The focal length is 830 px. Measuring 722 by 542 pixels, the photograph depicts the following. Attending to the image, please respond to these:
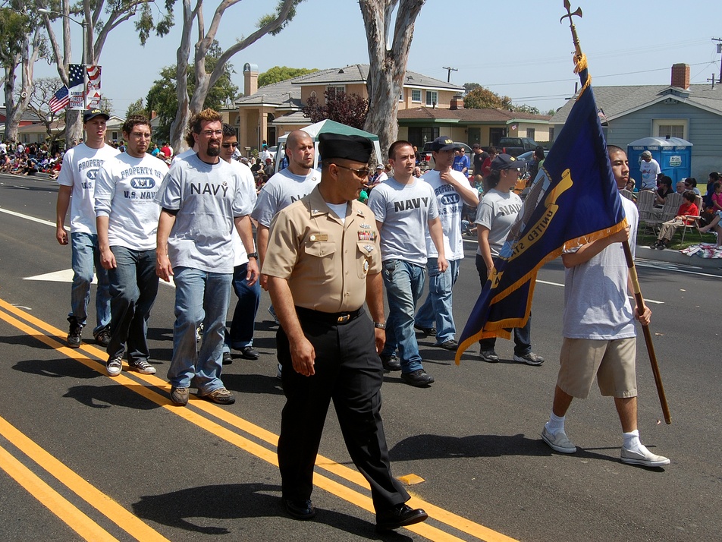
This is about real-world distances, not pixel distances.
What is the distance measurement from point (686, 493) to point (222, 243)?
3.42 m

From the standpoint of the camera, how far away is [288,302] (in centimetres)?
393

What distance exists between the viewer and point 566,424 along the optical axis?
19.0ft

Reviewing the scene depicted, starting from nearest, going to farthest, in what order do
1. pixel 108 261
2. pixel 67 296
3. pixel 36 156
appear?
pixel 108 261 → pixel 67 296 → pixel 36 156

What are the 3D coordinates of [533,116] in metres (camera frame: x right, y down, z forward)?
(13.59, -12.16, 65.61)

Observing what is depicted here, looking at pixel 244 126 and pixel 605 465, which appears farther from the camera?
pixel 244 126

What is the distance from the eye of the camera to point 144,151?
6873 millimetres

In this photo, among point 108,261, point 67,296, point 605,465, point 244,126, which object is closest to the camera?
point 605,465

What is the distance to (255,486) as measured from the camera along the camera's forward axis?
4.59 meters

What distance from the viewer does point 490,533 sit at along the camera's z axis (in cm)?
406

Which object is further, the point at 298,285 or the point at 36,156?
the point at 36,156

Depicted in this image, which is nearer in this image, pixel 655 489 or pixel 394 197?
pixel 655 489

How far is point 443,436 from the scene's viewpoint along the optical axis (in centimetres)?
549

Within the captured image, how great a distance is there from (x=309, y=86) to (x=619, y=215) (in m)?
60.7

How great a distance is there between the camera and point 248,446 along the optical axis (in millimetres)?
5191

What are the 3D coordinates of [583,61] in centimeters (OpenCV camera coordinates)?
(131, -123, 489)

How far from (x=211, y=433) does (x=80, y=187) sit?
10.7 ft

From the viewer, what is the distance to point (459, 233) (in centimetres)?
803

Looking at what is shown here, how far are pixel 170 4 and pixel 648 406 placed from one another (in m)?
34.5

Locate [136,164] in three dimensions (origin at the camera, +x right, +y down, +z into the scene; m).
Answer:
(-1.85, -0.88, 6.88)

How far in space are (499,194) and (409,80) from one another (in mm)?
60608

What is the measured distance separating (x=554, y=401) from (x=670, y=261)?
11.9m

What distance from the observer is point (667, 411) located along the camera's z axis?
5169 millimetres
